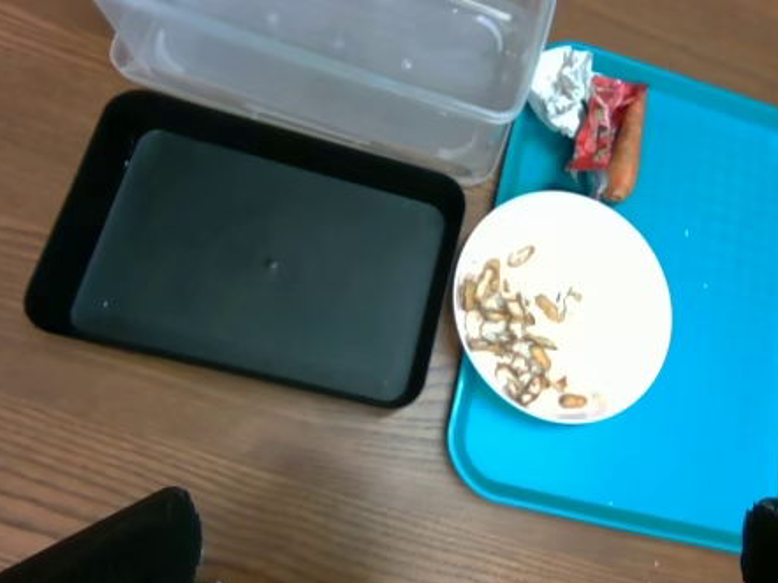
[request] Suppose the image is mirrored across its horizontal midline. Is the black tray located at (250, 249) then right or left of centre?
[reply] left
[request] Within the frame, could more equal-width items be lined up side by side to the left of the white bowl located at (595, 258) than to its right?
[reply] yes
